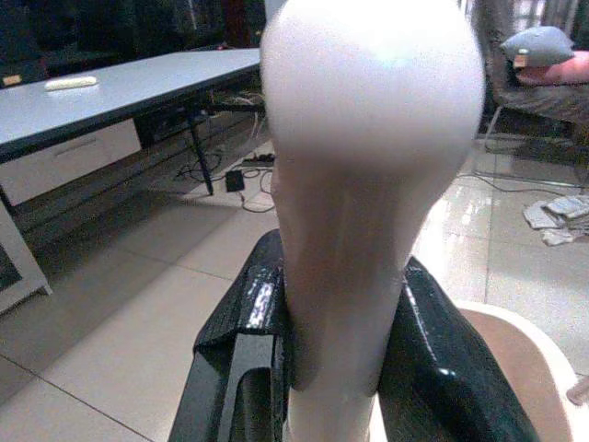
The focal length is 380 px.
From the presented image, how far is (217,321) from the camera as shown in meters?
0.06

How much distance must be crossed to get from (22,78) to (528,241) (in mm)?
1586

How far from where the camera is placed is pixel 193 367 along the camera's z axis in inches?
2.41

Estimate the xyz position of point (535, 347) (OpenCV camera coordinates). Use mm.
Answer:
(245, 132, 386)

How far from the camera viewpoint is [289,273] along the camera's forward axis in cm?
6.2

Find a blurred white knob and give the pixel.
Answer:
(368, 83)

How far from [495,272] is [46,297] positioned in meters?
1.32

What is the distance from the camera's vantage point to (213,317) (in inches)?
2.59

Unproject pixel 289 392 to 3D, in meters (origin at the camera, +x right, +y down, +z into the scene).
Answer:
(-0.002, 0.036, 0.078)

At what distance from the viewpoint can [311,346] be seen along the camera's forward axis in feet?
0.22

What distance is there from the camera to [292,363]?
73mm

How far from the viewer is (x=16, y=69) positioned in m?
1.07

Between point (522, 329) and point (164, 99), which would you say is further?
point (164, 99)

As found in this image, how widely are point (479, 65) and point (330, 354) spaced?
0.05 meters

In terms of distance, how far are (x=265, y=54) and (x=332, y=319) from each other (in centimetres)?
4.4

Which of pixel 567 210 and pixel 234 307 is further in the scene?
pixel 567 210

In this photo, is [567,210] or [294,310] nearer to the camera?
[294,310]

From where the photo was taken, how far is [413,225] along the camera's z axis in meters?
0.06
